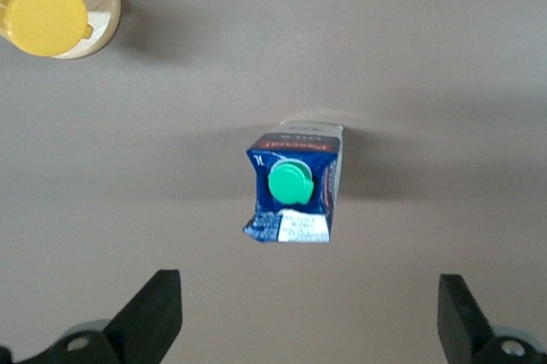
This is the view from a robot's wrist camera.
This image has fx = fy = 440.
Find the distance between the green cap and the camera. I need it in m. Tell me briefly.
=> In camera coordinates, the green cap has a depth of 0.331 metres.
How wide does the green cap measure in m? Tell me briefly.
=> The span of the green cap from edge to edge is 0.034 metres.
